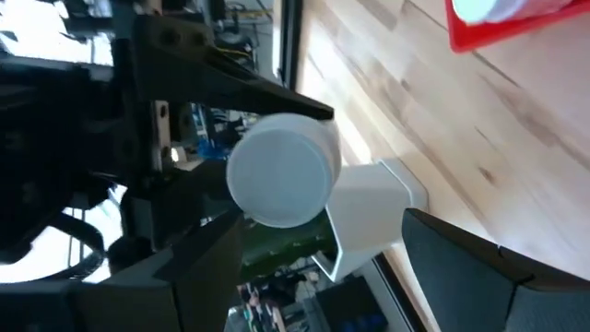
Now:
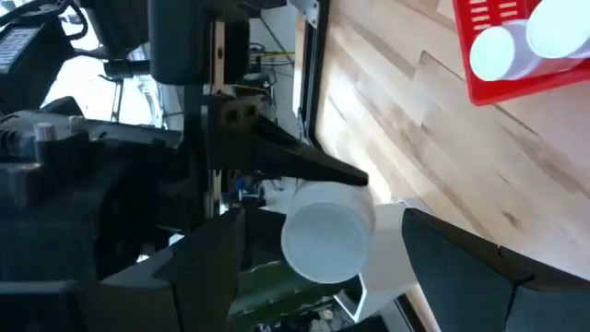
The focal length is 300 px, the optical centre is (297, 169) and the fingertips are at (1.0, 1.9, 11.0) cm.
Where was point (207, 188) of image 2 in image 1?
[152, 133]
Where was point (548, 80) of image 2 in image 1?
[533, 20]
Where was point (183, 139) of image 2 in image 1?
[114, 70]
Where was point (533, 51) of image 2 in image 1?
out of view
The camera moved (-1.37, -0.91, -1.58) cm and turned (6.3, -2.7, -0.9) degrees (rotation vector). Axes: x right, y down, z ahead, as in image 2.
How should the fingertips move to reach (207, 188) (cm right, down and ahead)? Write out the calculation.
In image 1: (152, 133)
Lens distortion: small
With the camera's turn undone = (152, 133) rotated by (-6.3, 2.7, 0.9) degrees = (170, 164)
Shift in x = 170 - 207 = -37 px
Pixels from centre = 170 - 297 = -127 px
Depth = (focal length * move right - pixels from centre * move ahead) / shift = (300 * (-1.37) - (-127) * (-1.58)) / (-37) = (-411 - 200.66) / (-37) = -611.66 / (-37) = 16.5 cm
Right of the camera = (x - centre x) * depth / focal length = (207 - 297) * 16.5 / 300 = -5.0 cm
Down from the camera = (y - centre y) * depth / focal length = (188 - 169) * 16.5 / 300 = 1.0 cm
Offset = (right, down, depth) - fingertips = (-5.0, 1.0, 16.5) - (1.0, 1.9, 11.0) = (-6.0, -0.9, 5.5) cm
Between the fingers? no
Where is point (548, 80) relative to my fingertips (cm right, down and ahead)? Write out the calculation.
In image 1: (533, 20)
Lens distortion: small
With the camera's turn undone = (533, 20) rotated by (-6.3, 2.7, 0.9) degrees = (547, 58)
Shift in y = 58 - 80 = -22 px
Pixels from centre = 58 - 169 = -111 px
Depth = (focal length * move down - pixels from centre * move ahead) / shift = (300 * (-0.91) - (-111) * (-1.58)) / (-22) = (-273 - 175.38) / (-22) = -448.38 / (-22) = 20.4 cm
Right of the camera ~ 17.3 cm
Down from the camera ~ -6.1 cm
Offset = (right, down, depth) - fingertips = (17.3, -6.1, 20.4) - (1.0, 1.9, 11.0) = (16.3, -8.0, 9.4) cm
Between the fingers? no
